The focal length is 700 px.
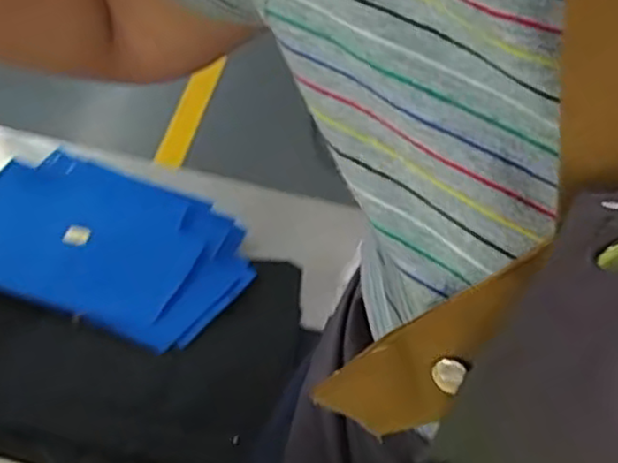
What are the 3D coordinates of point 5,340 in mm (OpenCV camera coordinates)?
(-292, 105, 686)

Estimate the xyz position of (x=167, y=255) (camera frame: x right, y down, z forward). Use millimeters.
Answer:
(-150, 26, 753)

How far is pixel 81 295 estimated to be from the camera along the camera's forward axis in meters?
0.737

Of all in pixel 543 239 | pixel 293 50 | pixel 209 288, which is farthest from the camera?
pixel 209 288

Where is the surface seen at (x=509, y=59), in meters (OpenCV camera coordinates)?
(0.045, -0.039, 0.158)

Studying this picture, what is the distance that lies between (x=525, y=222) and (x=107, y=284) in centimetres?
63.2

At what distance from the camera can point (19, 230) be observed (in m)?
0.794

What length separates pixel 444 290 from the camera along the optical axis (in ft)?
0.608

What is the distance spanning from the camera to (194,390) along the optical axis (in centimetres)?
66.8

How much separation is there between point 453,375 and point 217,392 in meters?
0.511

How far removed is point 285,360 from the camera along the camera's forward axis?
689 millimetres

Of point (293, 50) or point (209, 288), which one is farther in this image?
point (209, 288)

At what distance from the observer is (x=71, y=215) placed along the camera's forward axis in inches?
31.31

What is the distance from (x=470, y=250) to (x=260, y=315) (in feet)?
1.841

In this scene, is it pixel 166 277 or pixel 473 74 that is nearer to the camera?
pixel 473 74

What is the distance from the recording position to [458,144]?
0.566 feet

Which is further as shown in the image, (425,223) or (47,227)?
(47,227)

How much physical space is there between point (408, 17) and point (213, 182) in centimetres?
68.2

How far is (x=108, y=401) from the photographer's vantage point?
2.130 feet

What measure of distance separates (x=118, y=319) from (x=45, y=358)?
7.8 centimetres

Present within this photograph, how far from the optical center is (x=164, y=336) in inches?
27.65

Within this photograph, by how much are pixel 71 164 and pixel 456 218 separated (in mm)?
746

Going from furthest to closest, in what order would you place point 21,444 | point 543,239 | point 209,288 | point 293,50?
point 209,288
point 21,444
point 293,50
point 543,239
